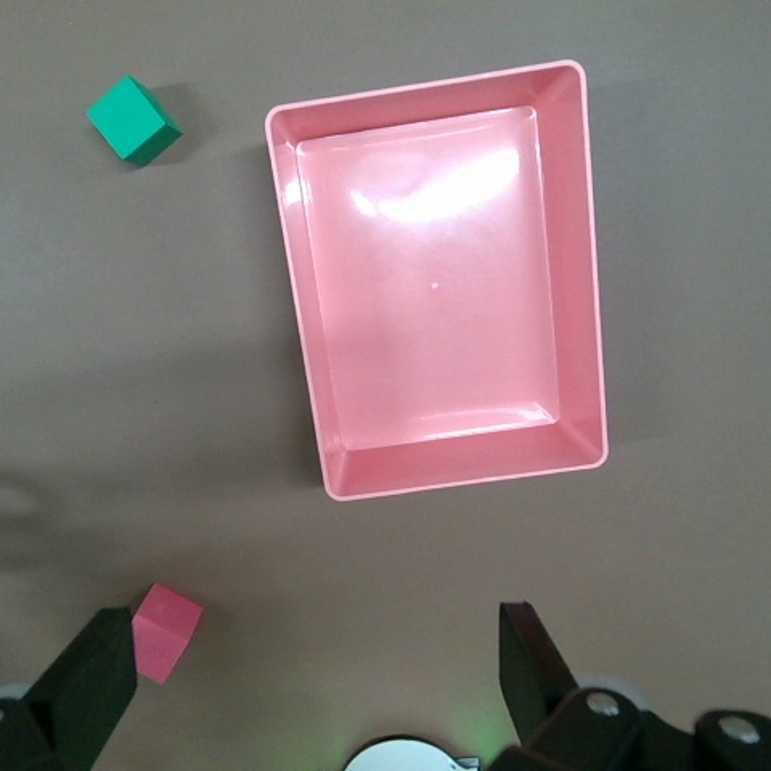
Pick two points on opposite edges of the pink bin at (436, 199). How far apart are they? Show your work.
Physical span: about 32.4 cm
Edge pixels: (422, 85), (484, 480)
Span in pixels = sqrt((484 - 422)^2 + (480 - 85)^2) = 400 px
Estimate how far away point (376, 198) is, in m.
0.571
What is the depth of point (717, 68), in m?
0.538
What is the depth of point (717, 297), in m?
0.586
